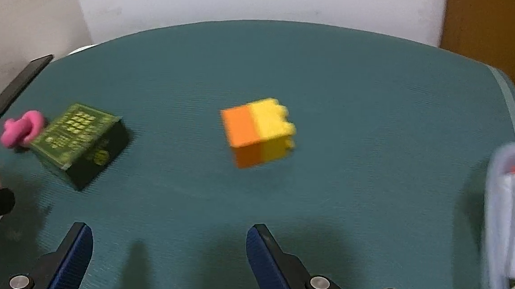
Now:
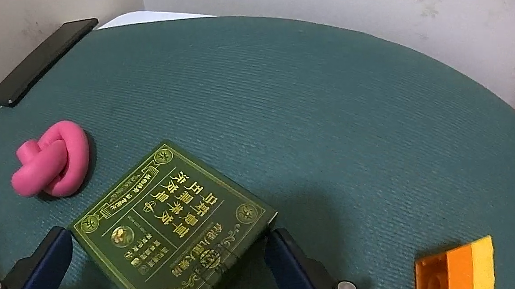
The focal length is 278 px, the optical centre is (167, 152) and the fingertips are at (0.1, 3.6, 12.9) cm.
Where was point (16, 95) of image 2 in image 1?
[2, 109]
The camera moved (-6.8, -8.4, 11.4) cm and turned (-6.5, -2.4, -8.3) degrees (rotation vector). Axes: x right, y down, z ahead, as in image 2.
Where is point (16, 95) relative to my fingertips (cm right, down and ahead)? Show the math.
Same point in image 1: (2, 109)
Lens distortion: too large to triangulate
Depth by eye ≈ 25.6 cm
Right of the camera ≈ -15.9 cm
Down from the camera ≈ -6.0 cm
From the fingertips = (right, down, depth) - fingertips = (-15.9, -6.0, 25.6) - (0.1, 3.6, 12.9) = (-16.0, -9.6, 12.7) cm
Is that point where the fingertips would close? no
